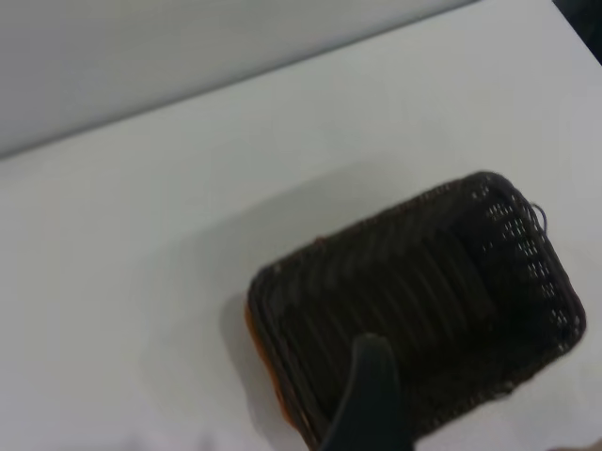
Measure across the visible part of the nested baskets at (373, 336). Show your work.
Actual size ≈ 30.5 cm
Edge pixels: (274, 380), (557, 256)
Apparent size = √((557 - 274)² + (380 - 256)²) = 309 px
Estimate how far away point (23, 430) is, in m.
0.56
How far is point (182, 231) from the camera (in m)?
0.66
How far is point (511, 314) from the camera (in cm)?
63.2
